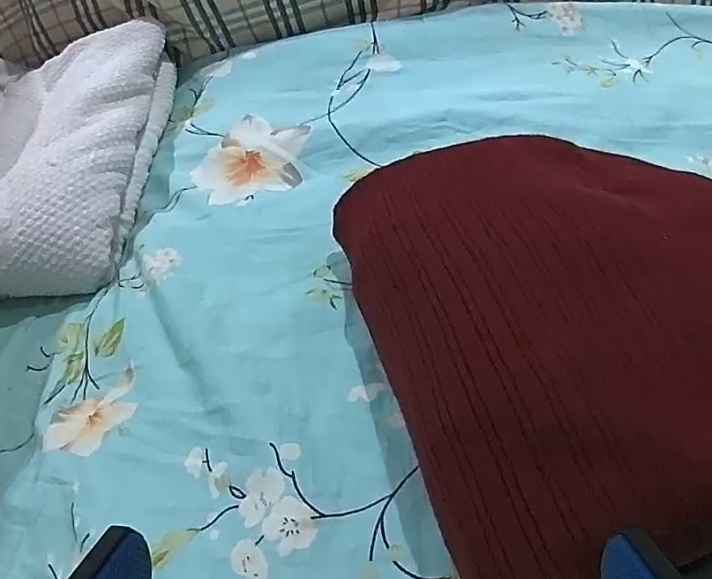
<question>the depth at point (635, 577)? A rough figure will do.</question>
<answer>about 0.08 metres</answer>
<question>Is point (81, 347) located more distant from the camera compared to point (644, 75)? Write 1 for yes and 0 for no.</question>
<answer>0</answer>
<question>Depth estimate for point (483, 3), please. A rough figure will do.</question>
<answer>about 0.50 metres</answer>
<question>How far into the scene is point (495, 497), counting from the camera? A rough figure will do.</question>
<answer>about 0.16 metres</answer>
